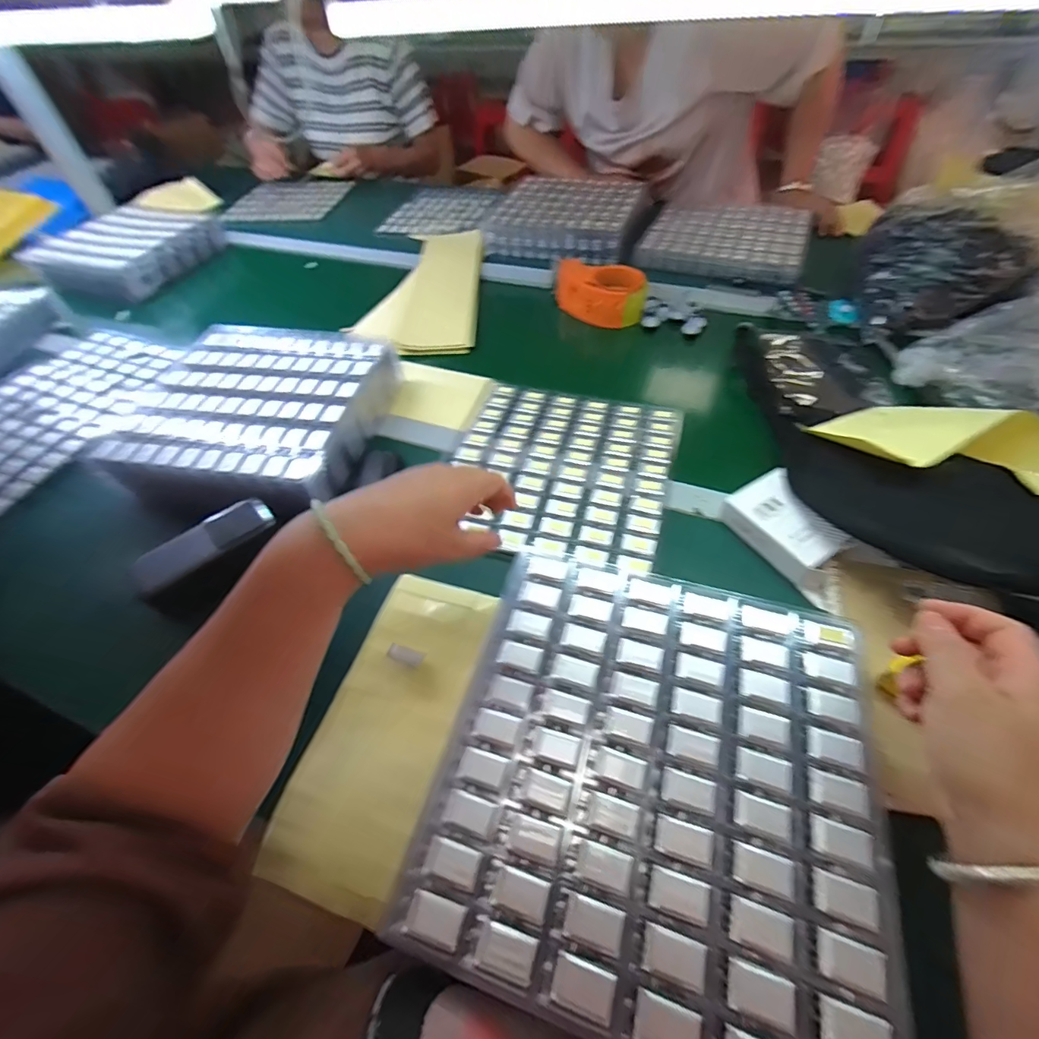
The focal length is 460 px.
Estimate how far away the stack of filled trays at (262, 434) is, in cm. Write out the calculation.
Endpoints: (89, 449), (357, 469)
True size: about 34.2 cm
Size in the image = sqrt((357 - 89)^2 + (469 - 449)^2) = 269 px
Distance = focal length * true size / size in the image = 460 * 34.2 / 269 = 58.5 cm
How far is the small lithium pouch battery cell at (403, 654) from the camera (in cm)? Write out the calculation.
Endpoints: (388, 648), (422, 663)
True size: about 3.3 cm
Size in the image = sqrt((422 - 388)^2 + (663 - 648)^2) = 37 px
Distance = focal length * true size / size in the image = 460 * 3.3 / 37 = 41.0 cm
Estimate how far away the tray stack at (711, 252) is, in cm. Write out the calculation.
Endpoints: (645, 232), (807, 253)
True size: about 29.8 cm
Size in the image = sqrt((807 - 645)^2 + (253 - 232)^2) = 163 px
Distance = focal length * true size / size in the image = 460 * 29.8 / 163 = 84.1 cm
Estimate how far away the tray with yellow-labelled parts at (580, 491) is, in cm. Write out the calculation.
Endpoints: (450, 457), (666, 494)
True size: about 25.9 cm
Size in the image = sqrt((666 - 450)^2 + (494 - 457)^2) = 219 px
Distance = focal length * true size / size in the image = 460 * 25.9 / 219 = 54.4 cm
